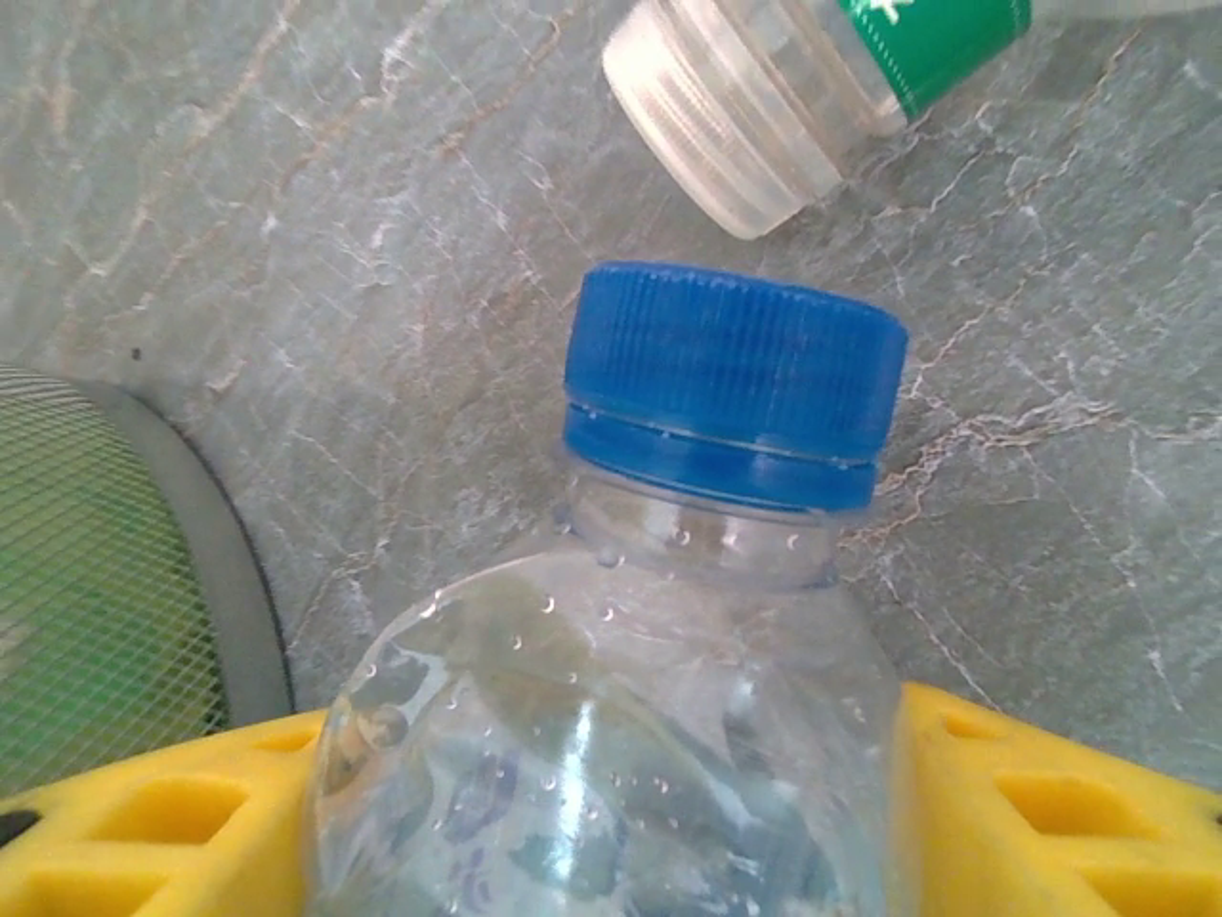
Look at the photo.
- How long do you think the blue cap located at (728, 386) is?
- 34 mm.
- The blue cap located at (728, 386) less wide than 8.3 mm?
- No.
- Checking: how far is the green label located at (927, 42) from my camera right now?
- 94 mm.
